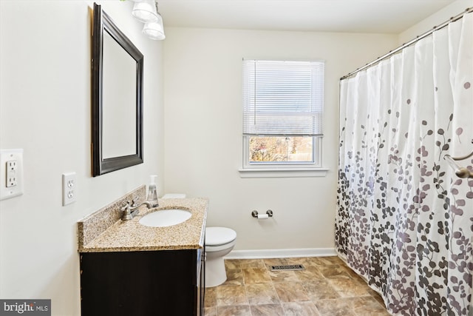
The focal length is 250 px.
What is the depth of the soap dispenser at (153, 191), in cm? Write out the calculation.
Edge pixels: (151, 175), (153, 207)
Actual size ≈ 22.9 cm
Size in pixels = √((153 − 151)² + (207 − 175)²) = 32 px
Depth = focal length × actual size ÷ size in pixels = 250 × 22.9 ÷ 32 = 178.9 cm
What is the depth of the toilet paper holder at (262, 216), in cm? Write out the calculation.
Edge pixels: (251, 214), (273, 214)
Actual size ≈ 24.0 cm
Size in pixels = 273 − 251 = 22 px
Depth = focal length × actual size ÷ size in pixels = 250 × 24.0 ÷ 22 = 272.7 cm
